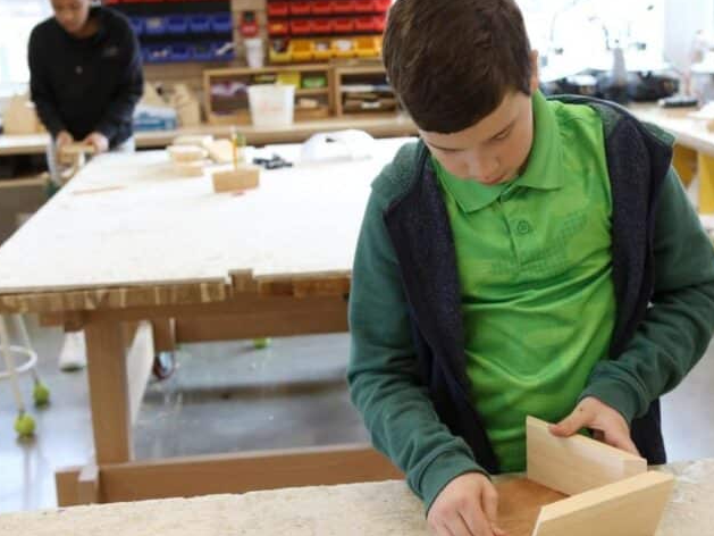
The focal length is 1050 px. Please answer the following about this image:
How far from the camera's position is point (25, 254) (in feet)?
7.40

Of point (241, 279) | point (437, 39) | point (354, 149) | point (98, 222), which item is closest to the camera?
point (437, 39)

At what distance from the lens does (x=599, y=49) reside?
4994mm

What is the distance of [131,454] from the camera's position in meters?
2.41

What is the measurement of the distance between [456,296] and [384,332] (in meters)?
0.10

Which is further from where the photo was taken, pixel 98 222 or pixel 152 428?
pixel 152 428

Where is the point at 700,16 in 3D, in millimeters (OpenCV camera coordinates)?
(1637, -1197, 4978)

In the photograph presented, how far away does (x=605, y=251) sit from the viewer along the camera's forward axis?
1.19m

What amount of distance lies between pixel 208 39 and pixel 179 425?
7.72ft

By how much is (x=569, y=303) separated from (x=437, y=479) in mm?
271

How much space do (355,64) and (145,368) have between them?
2.35 metres

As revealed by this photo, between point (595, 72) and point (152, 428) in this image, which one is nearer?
point (152, 428)

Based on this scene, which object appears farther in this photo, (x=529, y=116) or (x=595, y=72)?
(x=595, y=72)

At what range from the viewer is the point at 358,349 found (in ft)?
3.93

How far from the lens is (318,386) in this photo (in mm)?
3713

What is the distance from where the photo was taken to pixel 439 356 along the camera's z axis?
1175mm

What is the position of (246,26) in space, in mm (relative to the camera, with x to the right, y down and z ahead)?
(-542, -1187, 5162)

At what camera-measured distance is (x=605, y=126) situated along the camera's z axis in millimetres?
1187

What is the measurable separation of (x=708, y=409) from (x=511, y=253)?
2.35 meters

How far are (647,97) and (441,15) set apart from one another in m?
3.97

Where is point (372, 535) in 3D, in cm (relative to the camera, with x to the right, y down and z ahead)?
(2, 26, 103)

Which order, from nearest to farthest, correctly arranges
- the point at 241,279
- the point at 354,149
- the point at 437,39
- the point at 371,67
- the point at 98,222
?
1. the point at 437,39
2. the point at 241,279
3. the point at 98,222
4. the point at 354,149
5. the point at 371,67

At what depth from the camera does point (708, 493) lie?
3.52 ft
